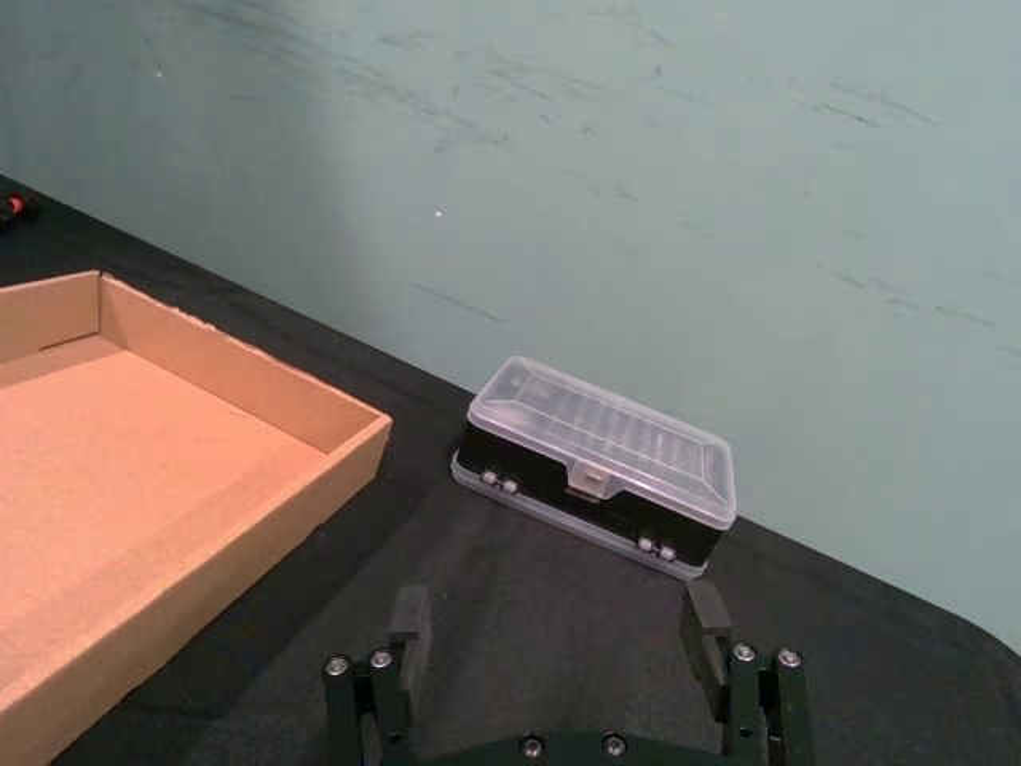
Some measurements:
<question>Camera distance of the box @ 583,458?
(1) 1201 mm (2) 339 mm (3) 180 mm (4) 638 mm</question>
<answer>(2)</answer>
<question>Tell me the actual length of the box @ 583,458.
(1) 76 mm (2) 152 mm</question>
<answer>(2)</answer>
